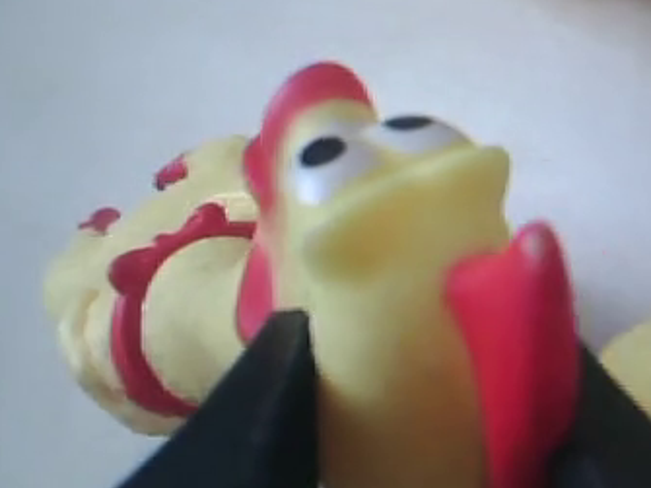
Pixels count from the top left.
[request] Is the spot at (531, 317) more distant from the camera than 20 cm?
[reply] No.
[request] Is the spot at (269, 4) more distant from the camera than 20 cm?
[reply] Yes.
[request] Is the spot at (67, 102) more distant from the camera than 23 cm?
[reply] Yes.
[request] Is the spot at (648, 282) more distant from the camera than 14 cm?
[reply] Yes.
